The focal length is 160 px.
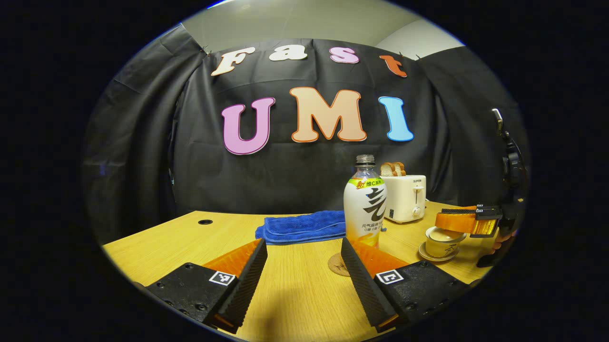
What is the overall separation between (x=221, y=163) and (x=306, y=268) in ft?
2.341

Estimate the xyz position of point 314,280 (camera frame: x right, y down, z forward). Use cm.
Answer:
(1.4, 19.7, 19.0)

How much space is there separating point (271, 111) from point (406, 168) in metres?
0.796

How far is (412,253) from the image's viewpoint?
22.2 centimetres

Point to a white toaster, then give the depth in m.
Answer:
[404,198], 0.412 m

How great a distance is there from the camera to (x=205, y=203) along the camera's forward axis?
644mm

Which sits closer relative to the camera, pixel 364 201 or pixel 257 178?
pixel 364 201

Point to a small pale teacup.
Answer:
(441,244)

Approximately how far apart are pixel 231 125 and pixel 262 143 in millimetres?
228

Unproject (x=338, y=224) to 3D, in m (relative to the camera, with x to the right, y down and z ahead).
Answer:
(0.094, 0.168, 0.416)

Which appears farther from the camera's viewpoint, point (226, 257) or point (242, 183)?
point (242, 183)

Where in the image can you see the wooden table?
[157, 247]

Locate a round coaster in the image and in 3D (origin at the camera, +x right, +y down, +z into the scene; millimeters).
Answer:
(337, 264), at (58, 191, 230)

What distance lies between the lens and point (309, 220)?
44.2 cm

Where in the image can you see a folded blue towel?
(304,227)

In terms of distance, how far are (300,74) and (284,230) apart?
872mm

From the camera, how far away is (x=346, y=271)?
0.665ft

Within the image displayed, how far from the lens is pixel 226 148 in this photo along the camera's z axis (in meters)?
0.722

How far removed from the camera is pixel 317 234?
0.367 meters

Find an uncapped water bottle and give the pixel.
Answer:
(366, 204)

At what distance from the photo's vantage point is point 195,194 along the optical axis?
0.620 meters

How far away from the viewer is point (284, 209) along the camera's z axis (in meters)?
0.731

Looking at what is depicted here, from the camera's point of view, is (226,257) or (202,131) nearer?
(226,257)
